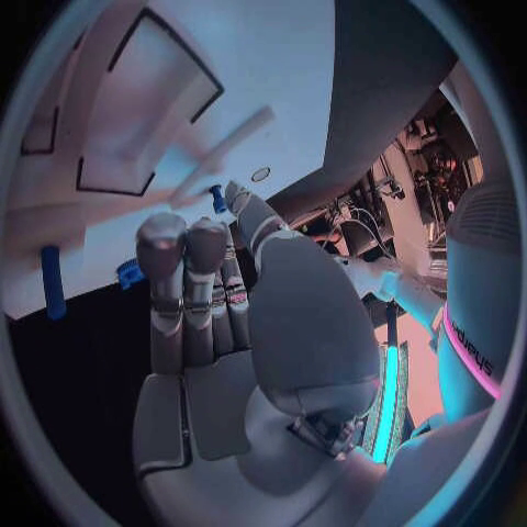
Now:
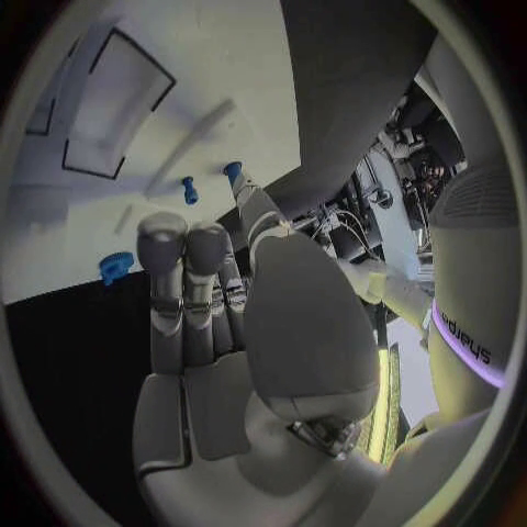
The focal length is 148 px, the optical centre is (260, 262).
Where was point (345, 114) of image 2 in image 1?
[370, 119]
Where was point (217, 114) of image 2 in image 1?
[253, 123]
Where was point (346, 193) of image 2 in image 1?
[359, 186]
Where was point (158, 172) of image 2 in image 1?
[186, 183]
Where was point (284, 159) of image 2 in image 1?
[309, 161]
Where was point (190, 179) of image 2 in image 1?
[218, 187]
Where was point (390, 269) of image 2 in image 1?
[402, 267]
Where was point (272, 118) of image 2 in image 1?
[305, 125]
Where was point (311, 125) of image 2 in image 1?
[338, 130]
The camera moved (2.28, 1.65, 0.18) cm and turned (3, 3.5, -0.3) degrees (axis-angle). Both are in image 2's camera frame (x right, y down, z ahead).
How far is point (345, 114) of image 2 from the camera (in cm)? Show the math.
In image 1: (370, 119)
Lens distortion: too large to triangulate
Depth by eye: about 14.2 cm
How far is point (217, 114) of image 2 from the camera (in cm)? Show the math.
In image 1: (253, 123)
Lens distortion: too large to triangulate
Depth by eye: about 8.9 cm
